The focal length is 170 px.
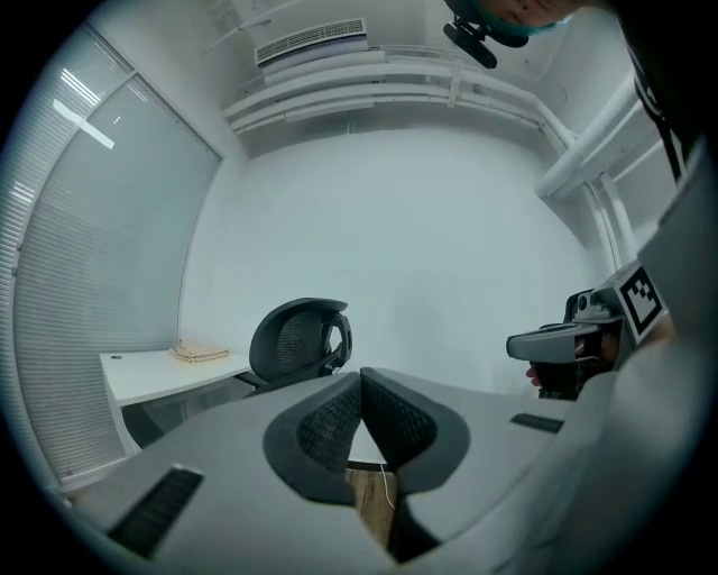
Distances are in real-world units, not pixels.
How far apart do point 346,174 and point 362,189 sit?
0.20 metres

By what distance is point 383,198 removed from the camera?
104.2 centimetres

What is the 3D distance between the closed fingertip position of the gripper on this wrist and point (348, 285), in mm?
868

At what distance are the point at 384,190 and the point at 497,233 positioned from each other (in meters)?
0.81

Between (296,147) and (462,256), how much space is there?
1.66 m

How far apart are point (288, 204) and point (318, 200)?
233 mm

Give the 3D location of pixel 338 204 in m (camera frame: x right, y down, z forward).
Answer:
(-0.135, -0.548, 1.078)

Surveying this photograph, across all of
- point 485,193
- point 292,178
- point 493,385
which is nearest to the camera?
point 493,385

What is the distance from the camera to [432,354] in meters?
0.85

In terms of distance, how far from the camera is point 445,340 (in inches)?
33.51

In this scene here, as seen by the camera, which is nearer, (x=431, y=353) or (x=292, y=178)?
(x=431, y=353)

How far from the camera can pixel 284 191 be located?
3.842 feet

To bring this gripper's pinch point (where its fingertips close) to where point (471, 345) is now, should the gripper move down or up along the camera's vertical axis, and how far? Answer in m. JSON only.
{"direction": "down", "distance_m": 0.285}

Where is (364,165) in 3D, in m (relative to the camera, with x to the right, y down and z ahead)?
(0.044, -0.900, 1.111)

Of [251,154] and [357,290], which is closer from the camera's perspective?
[357,290]

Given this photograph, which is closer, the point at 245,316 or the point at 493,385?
the point at 493,385

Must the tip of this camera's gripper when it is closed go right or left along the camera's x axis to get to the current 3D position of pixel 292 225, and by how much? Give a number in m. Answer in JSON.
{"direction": "left", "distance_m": 0.468}

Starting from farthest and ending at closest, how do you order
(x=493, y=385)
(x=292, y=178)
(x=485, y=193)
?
(x=292, y=178)
(x=485, y=193)
(x=493, y=385)

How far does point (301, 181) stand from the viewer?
1.17 m

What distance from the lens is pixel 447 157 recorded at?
103.6 centimetres

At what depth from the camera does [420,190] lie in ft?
3.34

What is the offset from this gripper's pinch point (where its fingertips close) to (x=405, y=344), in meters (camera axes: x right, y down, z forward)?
(0.251, 0.267, 0.769)

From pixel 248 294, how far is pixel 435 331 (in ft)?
4.00

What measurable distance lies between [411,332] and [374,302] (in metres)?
0.27

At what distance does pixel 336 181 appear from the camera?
111.8 cm

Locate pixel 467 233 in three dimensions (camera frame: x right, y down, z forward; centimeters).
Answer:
(68.3, -33.1, 93.0)

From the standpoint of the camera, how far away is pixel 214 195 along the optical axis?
41.20 inches
